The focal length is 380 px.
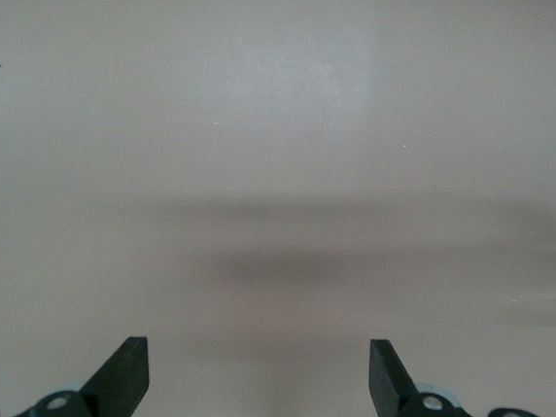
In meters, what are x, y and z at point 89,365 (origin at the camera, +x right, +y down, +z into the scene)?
(-0.310, 0.259, 0.623)

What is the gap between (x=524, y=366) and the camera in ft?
2.018

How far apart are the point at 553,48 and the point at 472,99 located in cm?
12.6

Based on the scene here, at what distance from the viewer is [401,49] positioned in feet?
1.683

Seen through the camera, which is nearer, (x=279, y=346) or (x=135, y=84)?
(x=135, y=84)

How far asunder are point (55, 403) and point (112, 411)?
21mm

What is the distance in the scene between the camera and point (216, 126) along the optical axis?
0.540m

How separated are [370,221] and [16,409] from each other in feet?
2.197

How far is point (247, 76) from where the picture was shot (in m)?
0.524

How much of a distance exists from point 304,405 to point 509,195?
0.471m

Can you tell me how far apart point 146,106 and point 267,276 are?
0.308 m

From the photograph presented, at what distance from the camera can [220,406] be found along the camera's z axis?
0.637 metres

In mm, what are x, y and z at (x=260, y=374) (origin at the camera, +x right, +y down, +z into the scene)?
(-30, 275, 623)

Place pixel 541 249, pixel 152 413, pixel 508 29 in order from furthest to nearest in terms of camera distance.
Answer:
1. pixel 152 413
2. pixel 541 249
3. pixel 508 29

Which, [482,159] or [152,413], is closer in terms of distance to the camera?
[482,159]

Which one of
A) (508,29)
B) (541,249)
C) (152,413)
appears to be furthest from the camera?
(152,413)

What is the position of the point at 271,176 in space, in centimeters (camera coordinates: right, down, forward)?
(-0.9, -4.7, 55.4)

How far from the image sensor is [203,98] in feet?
1.744

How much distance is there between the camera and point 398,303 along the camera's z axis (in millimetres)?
594

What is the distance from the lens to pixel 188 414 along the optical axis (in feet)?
2.105

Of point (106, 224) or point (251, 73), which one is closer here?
point (251, 73)

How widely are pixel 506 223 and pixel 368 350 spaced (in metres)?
0.293

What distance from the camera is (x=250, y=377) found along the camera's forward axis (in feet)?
2.049
